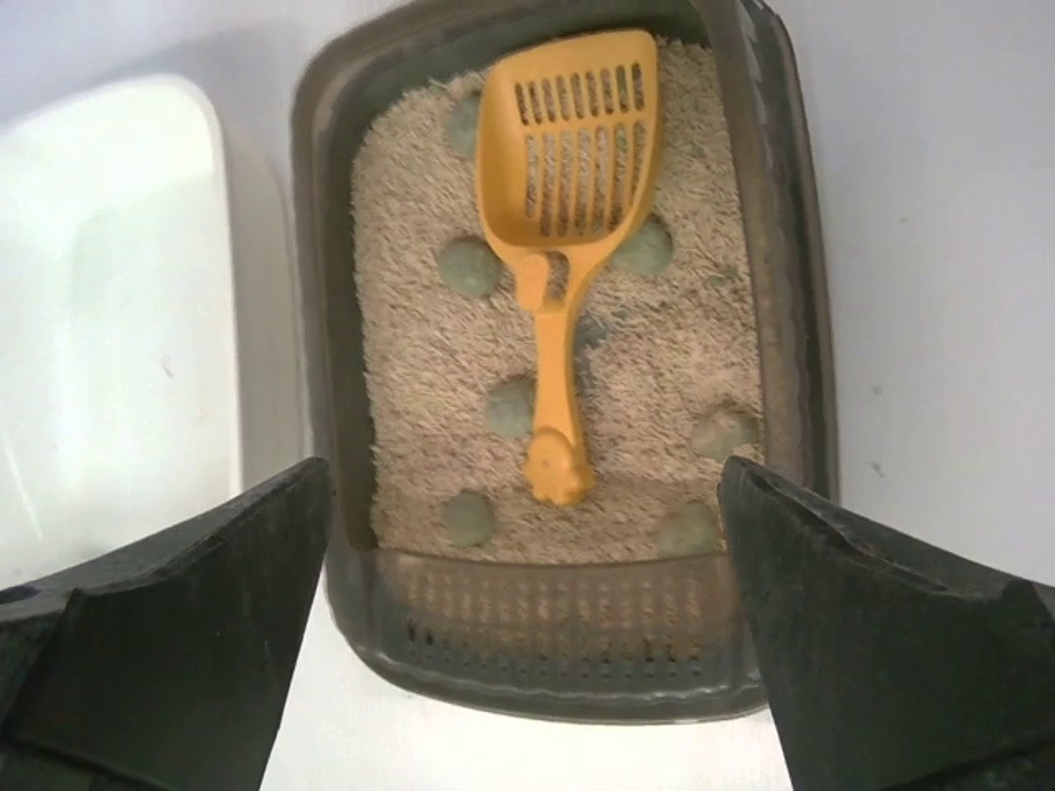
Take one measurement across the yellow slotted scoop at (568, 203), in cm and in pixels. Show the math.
True size ≈ 24.3 cm
Endpoints: (568, 40), (568, 503)
Size in pixels = 503 - 40 = 463 px
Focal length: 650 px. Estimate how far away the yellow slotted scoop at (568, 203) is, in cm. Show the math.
Distance = focal length × true size / size in pixels = 650 × 24.3 / 463 = 34.1 cm
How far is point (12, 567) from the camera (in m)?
0.512
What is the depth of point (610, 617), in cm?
29.4
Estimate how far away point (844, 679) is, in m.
0.091
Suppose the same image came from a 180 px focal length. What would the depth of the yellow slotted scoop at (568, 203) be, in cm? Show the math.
Distance = focal length × true size / size in pixels = 180 × 24.3 / 463 = 9.4 cm
